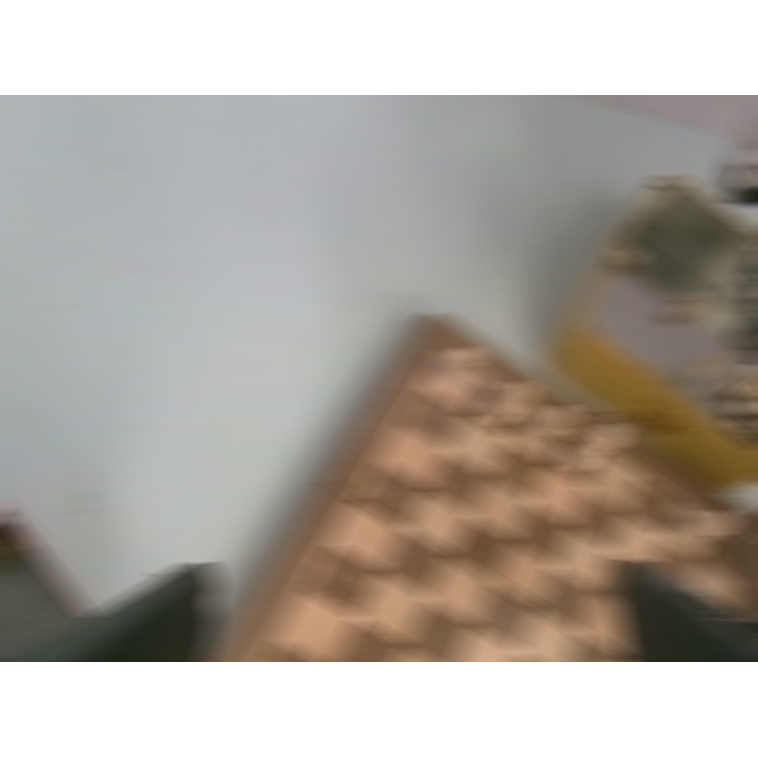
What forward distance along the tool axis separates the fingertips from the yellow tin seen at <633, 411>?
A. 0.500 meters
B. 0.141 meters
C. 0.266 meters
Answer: C.
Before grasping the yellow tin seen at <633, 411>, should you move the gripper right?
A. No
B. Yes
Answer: B.
